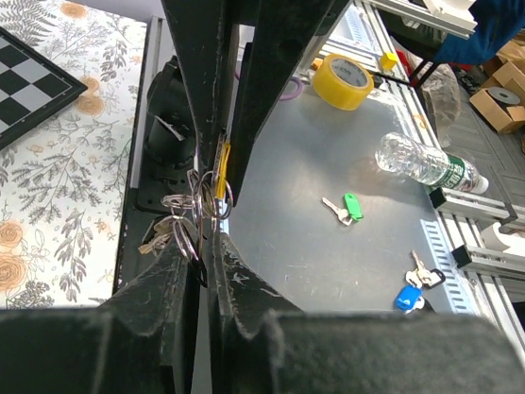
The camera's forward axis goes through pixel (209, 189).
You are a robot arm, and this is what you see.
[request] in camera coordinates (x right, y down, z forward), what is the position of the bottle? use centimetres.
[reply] (32.0, -5.2, 65.8)
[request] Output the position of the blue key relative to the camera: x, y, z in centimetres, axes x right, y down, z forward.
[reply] (27.0, 14.2, 54.6)
